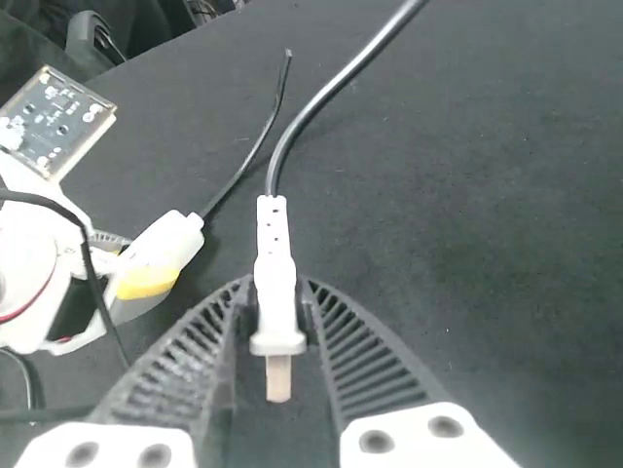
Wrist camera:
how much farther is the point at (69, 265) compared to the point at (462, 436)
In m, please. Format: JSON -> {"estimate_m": 0.128}
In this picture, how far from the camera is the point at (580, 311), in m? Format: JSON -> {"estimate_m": 0.211}
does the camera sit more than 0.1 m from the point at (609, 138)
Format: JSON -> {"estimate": true}
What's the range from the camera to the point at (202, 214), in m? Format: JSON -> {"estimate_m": 0.300}
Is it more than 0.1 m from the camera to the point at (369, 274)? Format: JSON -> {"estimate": true}
